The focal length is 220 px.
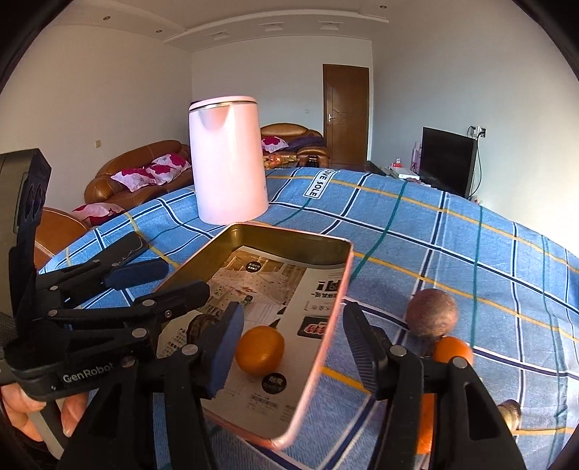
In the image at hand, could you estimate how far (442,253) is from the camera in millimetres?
270

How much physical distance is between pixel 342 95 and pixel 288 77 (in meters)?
1.055

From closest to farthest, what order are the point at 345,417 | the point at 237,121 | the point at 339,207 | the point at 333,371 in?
the point at 345,417 < the point at 333,371 < the point at 237,121 < the point at 339,207

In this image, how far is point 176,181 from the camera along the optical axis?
2.135 m

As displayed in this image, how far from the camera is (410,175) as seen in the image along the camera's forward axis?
1812 millimetres

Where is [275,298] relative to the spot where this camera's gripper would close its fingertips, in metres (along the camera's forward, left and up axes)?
(0.094, 0.018, -0.014)

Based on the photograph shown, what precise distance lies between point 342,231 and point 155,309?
29.0cm

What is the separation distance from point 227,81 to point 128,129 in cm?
215.0

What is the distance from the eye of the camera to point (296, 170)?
47.1 centimetres

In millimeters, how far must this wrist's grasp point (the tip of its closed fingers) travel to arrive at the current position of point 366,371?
61

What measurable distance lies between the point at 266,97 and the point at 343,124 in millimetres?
1545

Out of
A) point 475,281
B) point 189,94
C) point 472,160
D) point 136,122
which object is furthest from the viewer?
point 189,94

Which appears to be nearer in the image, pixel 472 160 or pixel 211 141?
pixel 211 141

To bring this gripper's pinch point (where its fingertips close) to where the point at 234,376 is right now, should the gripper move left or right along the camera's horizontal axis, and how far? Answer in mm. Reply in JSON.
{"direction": "left", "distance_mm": 46}

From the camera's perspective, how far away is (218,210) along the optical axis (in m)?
0.361

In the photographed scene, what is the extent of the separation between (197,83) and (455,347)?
4925 millimetres

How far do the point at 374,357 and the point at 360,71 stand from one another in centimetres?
468.0

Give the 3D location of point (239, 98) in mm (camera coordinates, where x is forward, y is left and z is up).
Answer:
(280, 81, 232)

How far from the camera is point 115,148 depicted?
6.403 ft

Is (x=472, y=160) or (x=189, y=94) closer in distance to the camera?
(x=472, y=160)

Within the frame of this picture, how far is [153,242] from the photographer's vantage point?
328 millimetres

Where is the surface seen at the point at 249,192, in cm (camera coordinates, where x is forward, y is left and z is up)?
(36.6, 7.2, 9.6)

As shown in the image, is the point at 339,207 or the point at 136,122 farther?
the point at 136,122

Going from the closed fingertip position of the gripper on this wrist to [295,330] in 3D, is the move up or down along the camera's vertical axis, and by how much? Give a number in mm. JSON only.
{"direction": "down", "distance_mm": 36}

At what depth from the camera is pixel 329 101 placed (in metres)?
3.455

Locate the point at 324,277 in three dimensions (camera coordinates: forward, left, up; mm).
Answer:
(242, -35, -32)

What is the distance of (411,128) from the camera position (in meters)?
2.130
